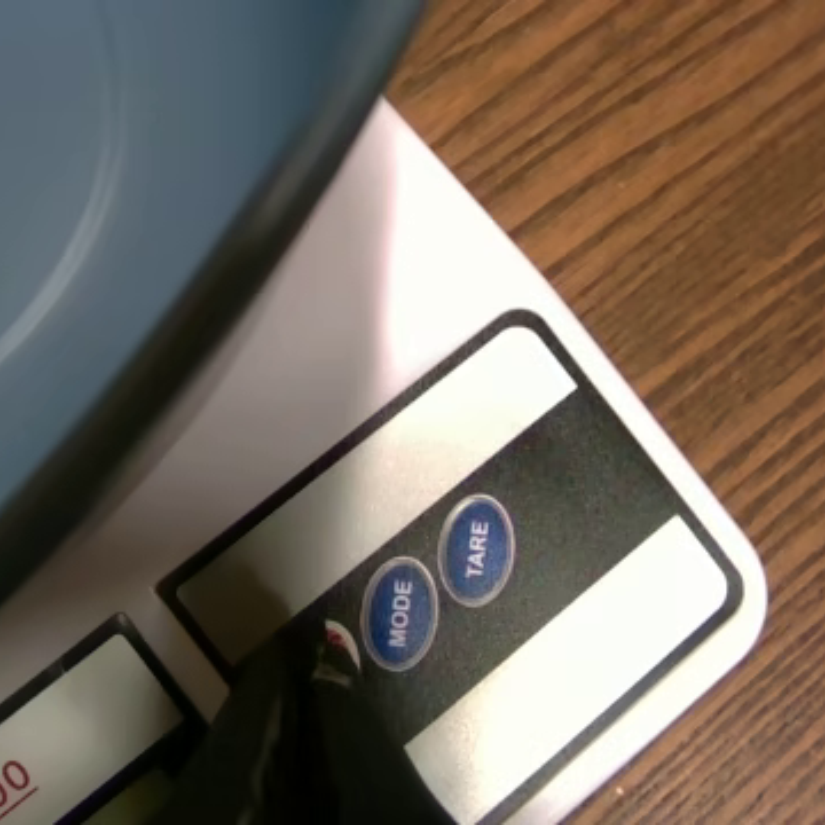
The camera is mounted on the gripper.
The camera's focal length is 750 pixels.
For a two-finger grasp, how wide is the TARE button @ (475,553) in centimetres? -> 1.1 cm.
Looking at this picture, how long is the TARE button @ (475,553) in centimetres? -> 1.6 cm.
